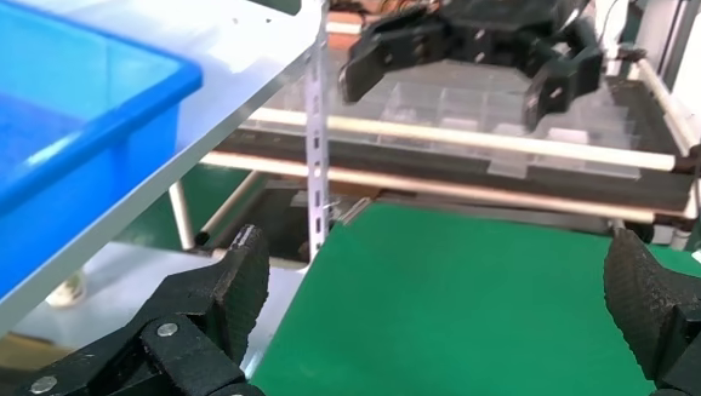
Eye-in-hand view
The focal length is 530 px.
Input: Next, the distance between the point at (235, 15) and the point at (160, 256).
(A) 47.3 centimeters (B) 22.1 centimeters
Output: A
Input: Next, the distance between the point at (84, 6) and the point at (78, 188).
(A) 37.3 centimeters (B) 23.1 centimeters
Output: A
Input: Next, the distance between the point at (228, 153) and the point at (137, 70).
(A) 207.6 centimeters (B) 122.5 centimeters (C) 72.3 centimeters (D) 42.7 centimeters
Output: C
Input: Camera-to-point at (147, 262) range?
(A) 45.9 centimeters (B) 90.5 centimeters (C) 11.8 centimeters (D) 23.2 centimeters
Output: B
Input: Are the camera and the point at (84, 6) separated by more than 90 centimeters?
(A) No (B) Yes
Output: A
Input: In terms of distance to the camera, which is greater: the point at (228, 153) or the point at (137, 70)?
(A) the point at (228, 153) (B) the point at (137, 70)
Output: A
